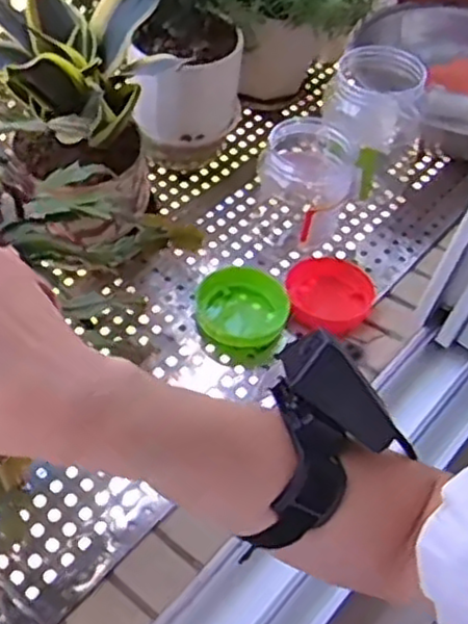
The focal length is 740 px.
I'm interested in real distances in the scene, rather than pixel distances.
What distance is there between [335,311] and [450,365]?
125 mm

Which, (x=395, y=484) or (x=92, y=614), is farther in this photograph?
(x=92, y=614)

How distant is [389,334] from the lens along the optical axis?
29.43 inches

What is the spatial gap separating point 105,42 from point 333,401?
1.493 feet

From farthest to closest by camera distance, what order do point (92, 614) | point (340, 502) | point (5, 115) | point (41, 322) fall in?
point (92, 614) → point (5, 115) → point (340, 502) → point (41, 322)

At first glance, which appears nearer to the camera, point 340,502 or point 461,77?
point 340,502

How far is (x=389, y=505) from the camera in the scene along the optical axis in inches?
16.25

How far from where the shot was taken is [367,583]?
420mm

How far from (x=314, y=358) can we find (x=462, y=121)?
711 mm

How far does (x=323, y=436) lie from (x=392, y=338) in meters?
0.375

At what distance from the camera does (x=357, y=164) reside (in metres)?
0.784

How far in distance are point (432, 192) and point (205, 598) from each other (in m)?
0.591

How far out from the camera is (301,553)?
400 millimetres

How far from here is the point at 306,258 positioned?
806 millimetres

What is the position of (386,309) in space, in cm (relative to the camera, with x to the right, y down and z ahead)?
(15.6, -0.3, 77.0)

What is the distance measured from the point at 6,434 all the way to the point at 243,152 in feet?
2.257

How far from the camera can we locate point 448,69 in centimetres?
94.7

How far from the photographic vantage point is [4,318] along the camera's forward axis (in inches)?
11.47

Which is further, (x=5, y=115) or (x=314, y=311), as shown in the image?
(x=314, y=311)

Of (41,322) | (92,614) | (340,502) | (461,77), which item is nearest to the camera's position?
(41,322)

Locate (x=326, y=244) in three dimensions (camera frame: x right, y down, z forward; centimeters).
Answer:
(10.0, -7.4, 81.8)

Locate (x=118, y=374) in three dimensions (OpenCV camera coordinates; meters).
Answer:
(-0.050, 0.027, 0.316)

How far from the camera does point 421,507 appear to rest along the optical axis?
420mm
